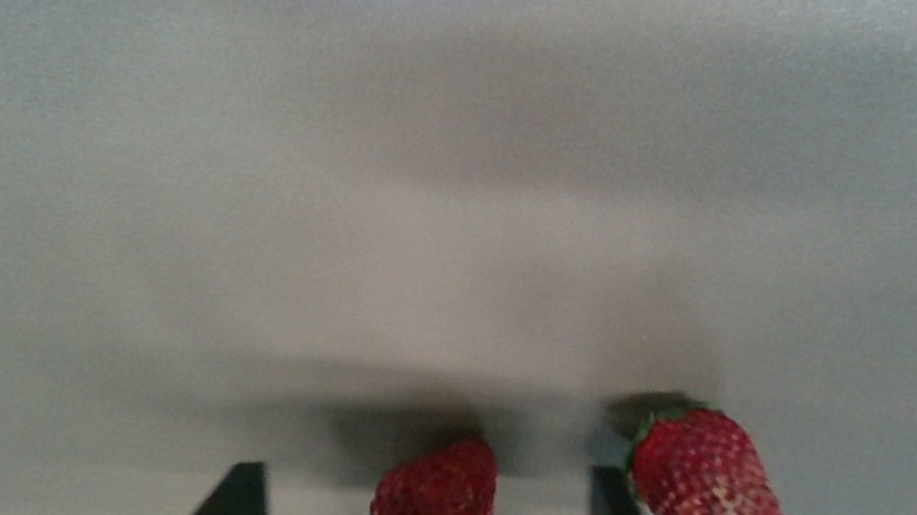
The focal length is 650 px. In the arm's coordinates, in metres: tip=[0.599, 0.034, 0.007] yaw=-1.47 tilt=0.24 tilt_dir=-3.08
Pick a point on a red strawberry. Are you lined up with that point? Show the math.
Red strawberry: pixel (696, 472)
Spot straight below the gripper: (433, 488)
Gap right in the picture ≈ 0.061 m
Gap up in the picture ≈ 0.015 m
Picture right, in the arm's axes = (cos(yaw), sin(yaw)) = (cos(-1.47), sin(-1.47)) = (0.101, -0.995)
Picture up, in the arm's axes = (-sin(yaw), cos(yaw)) = (0.995, 0.101)
Move = gap right * picture right + gap up * picture up = 0.061 * (0.101, -0.995) + 0.015 * (0.995, 0.101) = (0.021, -0.059) m
New position = tip + move = (0.599, 0.034) + (0.021, -0.059) = (0.620, -0.025) m
Length of the move = sqrt(0.021^2 + (-0.059)^2) = 0.063 m
Lined up (within 0.02 m)? 0.063 >= 0.02, so no
